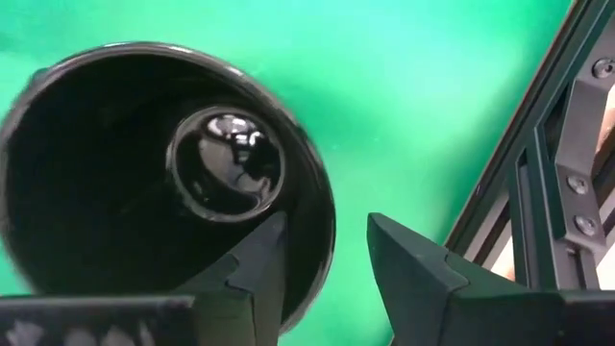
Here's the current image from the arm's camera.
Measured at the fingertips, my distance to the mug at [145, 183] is 105 mm.
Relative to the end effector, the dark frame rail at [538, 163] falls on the right.
